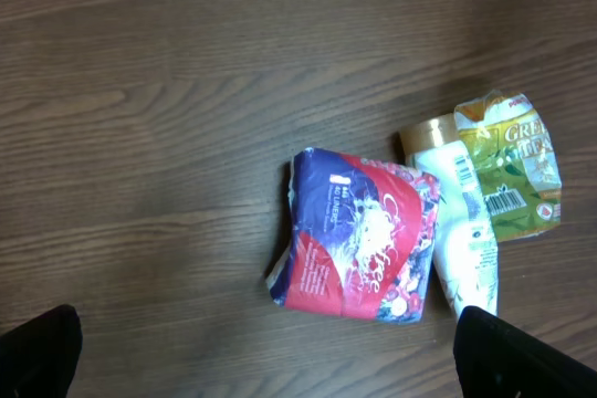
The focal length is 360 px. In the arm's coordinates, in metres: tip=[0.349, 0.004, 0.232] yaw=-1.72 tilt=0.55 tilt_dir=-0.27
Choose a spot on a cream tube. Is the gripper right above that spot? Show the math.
Cream tube: at (435, 149)
Where the gripper would land: (239, 259)
Gap right in the picture: about 0.170 m
Gap up in the picture: about 0.100 m
Picture right, in the arm's axes = (cos(yaw), sin(yaw)) = (cos(-1.72), sin(-1.72)) = (-0.149, -0.989)
Picture up, in the arm's axes = (-sin(yaw), cos(yaw)) = (0.989, -0.149)
Move = gap right * picture right + gap up * picture up = 0.170 * (-0.149, -0.989) + 0.100 * (0.989, -0.149) = (0.074, -0.183) m
Target = tip + move = (0.349, 0.004) + (0.074, -0.183) = (0.423, -0.179) m
Length of the move = sqrt(0.074^2 + (-0.183)^2) = 0.197 m
Lined up (within 0.02 m)? 0.197 >= 0.02, so no
